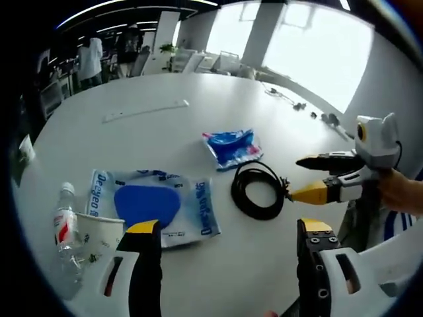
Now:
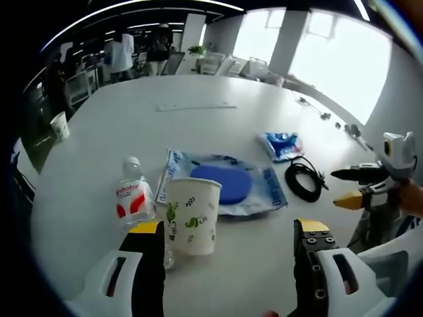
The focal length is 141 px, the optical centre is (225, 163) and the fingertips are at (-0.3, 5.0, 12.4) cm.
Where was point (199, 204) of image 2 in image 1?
[94, 242]
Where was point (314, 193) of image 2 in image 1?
[271, 208]
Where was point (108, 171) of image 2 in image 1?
[52, 197]
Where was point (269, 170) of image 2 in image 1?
[205, 184]
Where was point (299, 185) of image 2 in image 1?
[248, 201]
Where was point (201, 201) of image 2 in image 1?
[96, 239]
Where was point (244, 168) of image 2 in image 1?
[174, 185]
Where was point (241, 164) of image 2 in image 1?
[171, 179]
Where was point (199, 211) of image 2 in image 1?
[95, 248]
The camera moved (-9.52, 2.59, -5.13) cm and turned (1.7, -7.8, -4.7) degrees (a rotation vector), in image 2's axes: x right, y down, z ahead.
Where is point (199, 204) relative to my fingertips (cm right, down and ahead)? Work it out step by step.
Same point in image 1: (94, 242)
Lens distortion: too large to triangulate
Depth by eye ≈ 13.8 cm
Right of the camera ≈ -2.7 cm
Down from the camera ≈ 4.3 cm
Offset = (right, down, depth) − fingertips = (-2.7, 4.3, 13.8) − (-0.3, 5.0, 12.4) = (-2.4, -0.7, 1.4) cm
Would closing now pinch that exact spot? maybe
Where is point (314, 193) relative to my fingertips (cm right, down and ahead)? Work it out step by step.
Same point in image 1: (271, 208)
Lens distortion: too large to triangulate
Depth by eye ≈ 26.4 cm
Right of the camera ≈ 20.0 cm
Down from the camera ≈ 6.7 cm
Offset = (right, down, depth) − fingertips = (20.0, 6.7, 26.4) − (-0.3, 5.0, 12.4) = (20.3, 1.7, 14.0) cm
Would closing now pinch that exact spot? no
